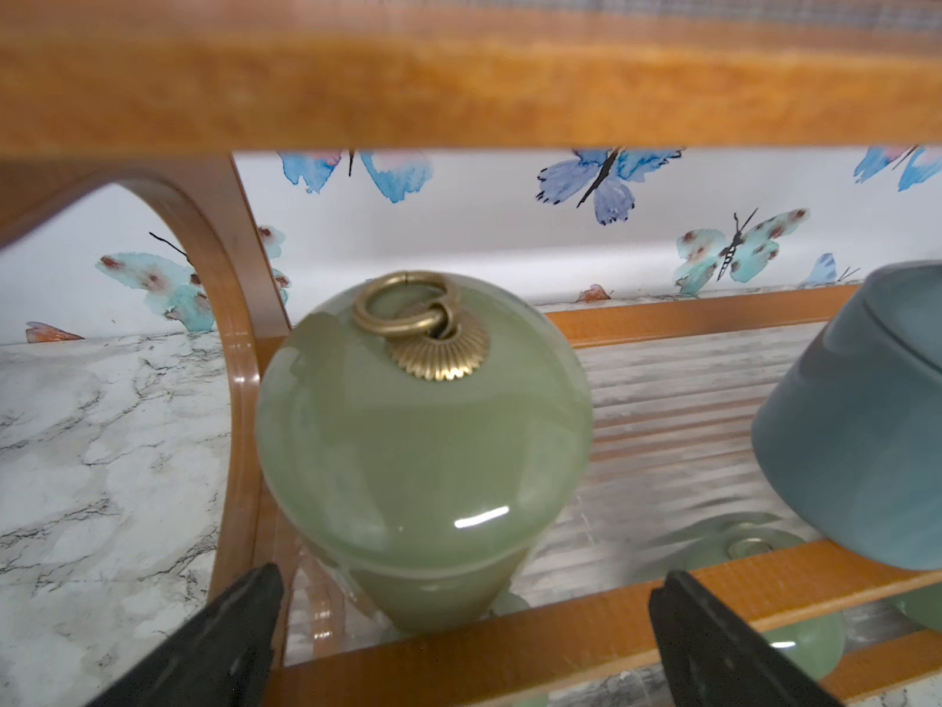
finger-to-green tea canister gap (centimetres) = 4
